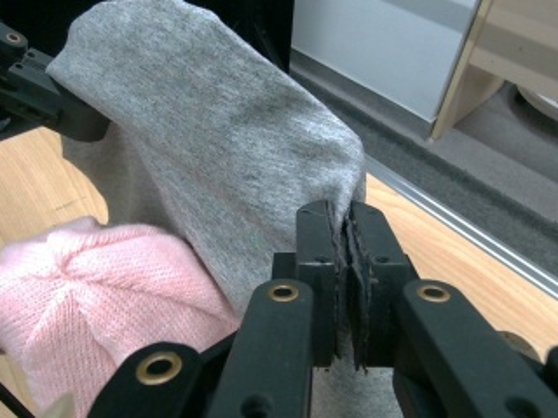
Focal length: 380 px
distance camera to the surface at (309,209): 10.6 cm.
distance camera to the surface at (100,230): 13.5 cm.
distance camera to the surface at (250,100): 11.8 cm.
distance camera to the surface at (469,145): 139.7 cm.
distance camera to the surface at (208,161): 12.6 cm.
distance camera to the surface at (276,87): 11.6 cm.
